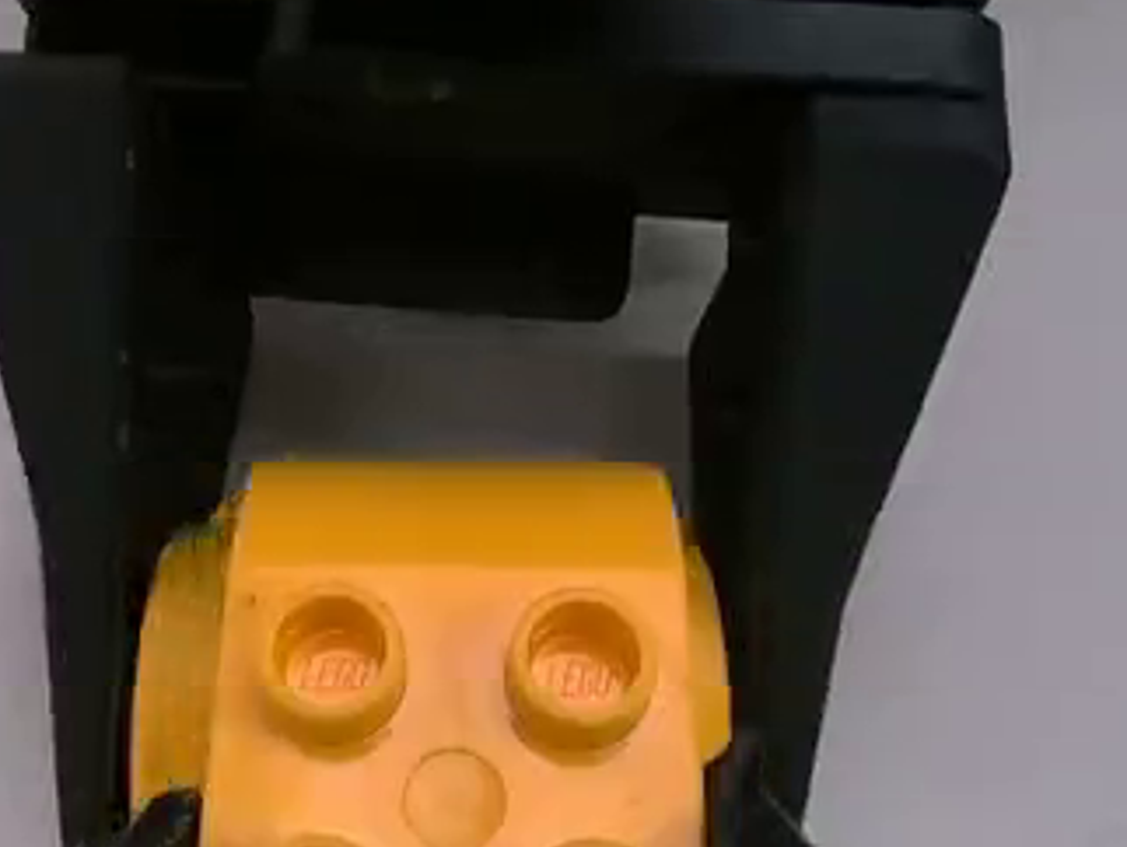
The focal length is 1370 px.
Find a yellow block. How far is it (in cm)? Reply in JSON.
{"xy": [470, 708], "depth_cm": 9.1}
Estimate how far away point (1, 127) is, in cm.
12.7
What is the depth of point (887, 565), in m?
0.175
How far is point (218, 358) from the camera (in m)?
0.163
